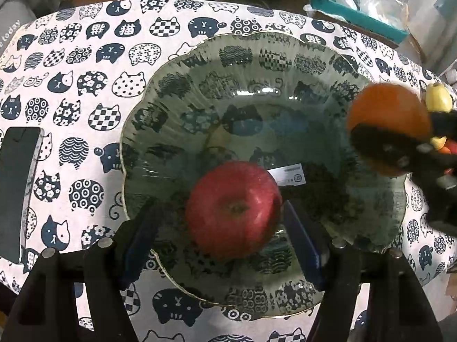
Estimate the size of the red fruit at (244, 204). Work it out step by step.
Real size ≈ 6.3 cm
Opposite edges: (190, 233), (278, 187)
Size in the image = √((278 − 190)² + (233 − 187)²) = 99 px
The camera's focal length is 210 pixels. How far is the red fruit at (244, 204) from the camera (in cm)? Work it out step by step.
Depth = focal length × real size / size in the image = 210 × 6.3 / 99 = 13.4 cm
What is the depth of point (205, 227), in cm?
12.0
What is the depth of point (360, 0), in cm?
40.1
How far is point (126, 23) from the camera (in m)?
0.240
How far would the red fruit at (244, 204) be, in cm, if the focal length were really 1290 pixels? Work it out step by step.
Depth = focal length × real size / size in the image = 1290 × 6.3 / 99 = 82.1 cm
